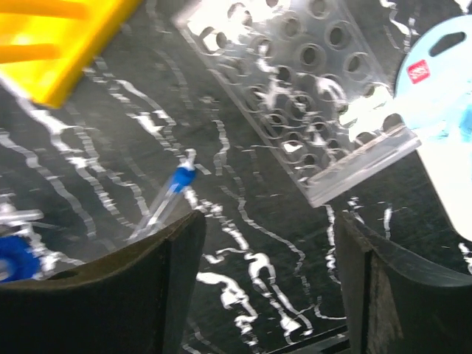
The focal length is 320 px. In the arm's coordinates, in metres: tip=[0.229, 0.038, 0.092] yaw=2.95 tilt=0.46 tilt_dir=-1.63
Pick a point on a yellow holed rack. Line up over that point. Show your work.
Yellow holed rack: at (39, 38)
Where the gripper would land: (279, 156)
Offset right in the picture ≈ -0.141 m
Offset up in the picture ≈ 0.078 m
Picture right, in the arm's axes = (cos(yaw), sin(yaw)) = (cos(2.95), sin(2.95)) = (-0.982, 0.190)
Picture up, in the arm's axes = (-sin(yaw), cos(yaw)) = (-0.190, -0.982)
Move = offset right × picture right + offset up × picture up = -0.141 × (-0.982, 0.190) + 0.078 × (-0.190, -0.982) = (0.124, -0.103) m
Goal = tip + move = (0.229, 0.038) + (0.124, -0.103) = (0.353, -0.065) m
Length of the move = √(0.124² + (-0.103)²) = 0.161 m
Lined up to begin with (within 0.02 m)? 0.161 ≥ 0.02, so no
